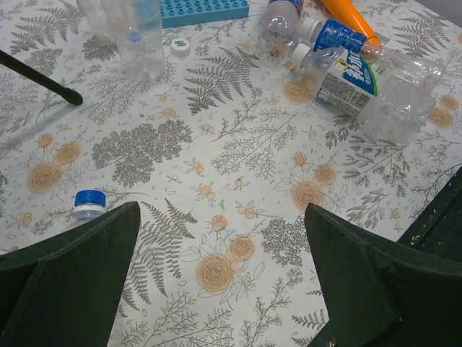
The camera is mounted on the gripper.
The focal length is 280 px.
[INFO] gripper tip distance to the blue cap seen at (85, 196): 7.9in
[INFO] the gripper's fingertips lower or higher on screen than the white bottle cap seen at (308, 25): lower
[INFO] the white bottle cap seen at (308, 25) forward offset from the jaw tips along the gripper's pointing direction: 14.8in
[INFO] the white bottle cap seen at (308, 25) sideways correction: 5.0in to the right
